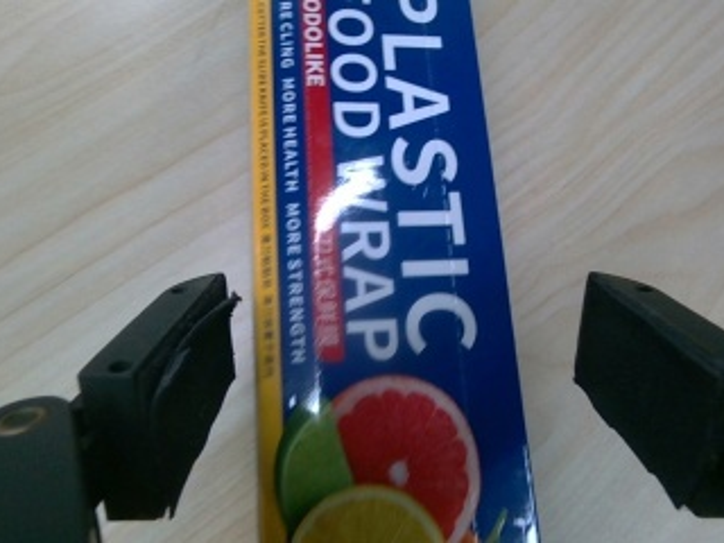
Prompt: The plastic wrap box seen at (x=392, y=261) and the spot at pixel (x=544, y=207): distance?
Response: 0.07 m

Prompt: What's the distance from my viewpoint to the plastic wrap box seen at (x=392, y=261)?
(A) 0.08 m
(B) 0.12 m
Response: (B) 0.12 m

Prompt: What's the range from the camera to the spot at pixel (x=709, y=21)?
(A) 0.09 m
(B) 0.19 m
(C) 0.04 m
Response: (B) 0.19 m

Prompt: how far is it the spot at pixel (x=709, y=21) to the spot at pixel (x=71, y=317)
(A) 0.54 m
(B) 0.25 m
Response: (B) 0.25 m

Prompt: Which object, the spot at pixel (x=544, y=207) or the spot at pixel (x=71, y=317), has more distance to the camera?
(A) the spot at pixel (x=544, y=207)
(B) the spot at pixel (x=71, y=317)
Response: (A) the spot at pixel (x=544, y=207)

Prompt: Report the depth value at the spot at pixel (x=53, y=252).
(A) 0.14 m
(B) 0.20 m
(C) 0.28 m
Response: (A) 0.14 m

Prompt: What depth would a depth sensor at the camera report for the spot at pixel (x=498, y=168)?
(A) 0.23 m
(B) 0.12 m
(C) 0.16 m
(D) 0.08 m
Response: (C) 0.16 m

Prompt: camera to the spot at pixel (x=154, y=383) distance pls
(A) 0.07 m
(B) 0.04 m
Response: (A) 0.07 m

